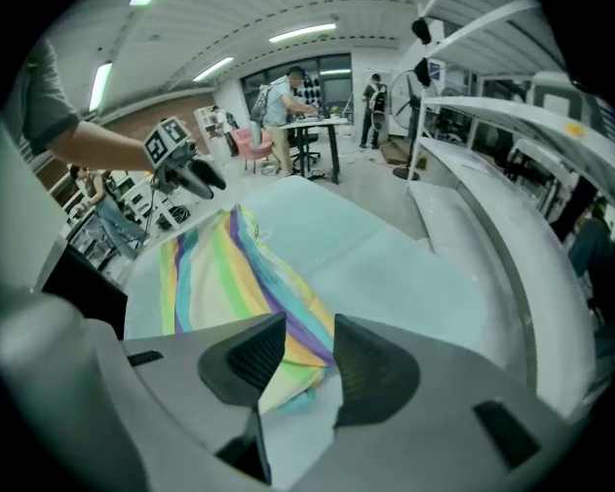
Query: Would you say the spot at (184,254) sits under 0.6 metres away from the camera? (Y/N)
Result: Y
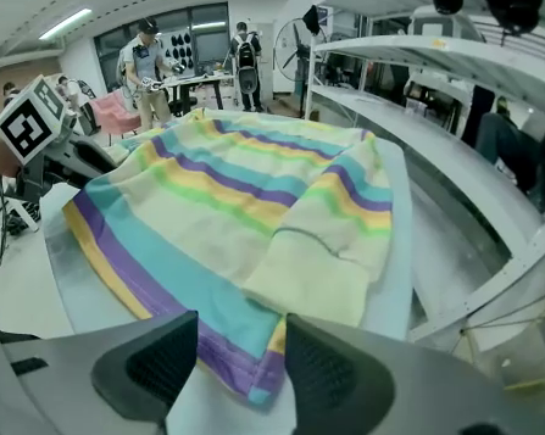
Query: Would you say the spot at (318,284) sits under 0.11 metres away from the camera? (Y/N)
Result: N
